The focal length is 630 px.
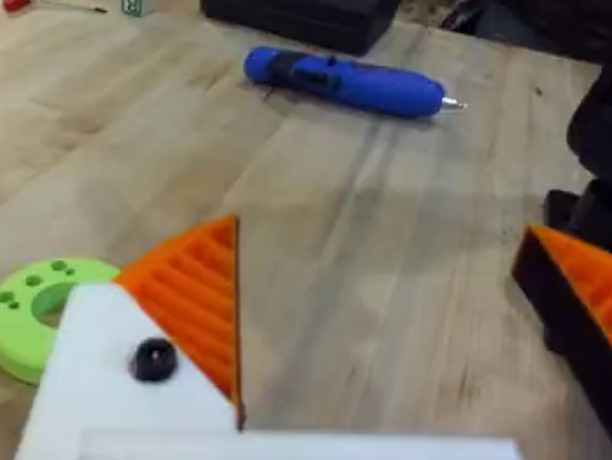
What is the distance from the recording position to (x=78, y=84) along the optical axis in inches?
24.23

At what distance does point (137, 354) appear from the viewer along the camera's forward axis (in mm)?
159

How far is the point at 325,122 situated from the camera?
63.4 centimetres

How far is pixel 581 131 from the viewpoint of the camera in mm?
406

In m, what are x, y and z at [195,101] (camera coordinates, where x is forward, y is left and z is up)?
(0.624, 0.112, 0.129)

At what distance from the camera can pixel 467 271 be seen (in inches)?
18.88

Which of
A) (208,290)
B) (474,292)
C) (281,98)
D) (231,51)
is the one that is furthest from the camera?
(231,51)

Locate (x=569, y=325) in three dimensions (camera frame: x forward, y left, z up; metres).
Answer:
(0.155, -0.060, -0.022)

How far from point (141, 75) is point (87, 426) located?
0.568 metres

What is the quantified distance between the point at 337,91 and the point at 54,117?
28.2cm

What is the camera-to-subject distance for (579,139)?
1.342 ft

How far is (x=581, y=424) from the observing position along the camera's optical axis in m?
0.385

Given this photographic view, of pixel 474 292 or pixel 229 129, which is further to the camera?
pixel 229 129

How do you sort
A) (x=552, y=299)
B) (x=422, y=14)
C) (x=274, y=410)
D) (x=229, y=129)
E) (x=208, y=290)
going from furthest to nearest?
1. (x=422, y=14)
2. (x=229, y=129)
3. (x=274, y=410)
4. (x=208, y=290)
5. (x=552, y=299)

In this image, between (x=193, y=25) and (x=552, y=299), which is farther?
(x=193, y=25)

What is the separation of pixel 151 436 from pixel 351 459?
43 mm

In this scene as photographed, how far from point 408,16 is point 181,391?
1.563 meters

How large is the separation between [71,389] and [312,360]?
0.804 ft

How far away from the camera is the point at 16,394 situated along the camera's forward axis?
0.323 m

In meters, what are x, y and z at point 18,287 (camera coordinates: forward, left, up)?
(0.357, 0.170, -0.034)

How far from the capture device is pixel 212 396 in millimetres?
154

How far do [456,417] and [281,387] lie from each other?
0.325ft

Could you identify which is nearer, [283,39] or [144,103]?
[144,103]
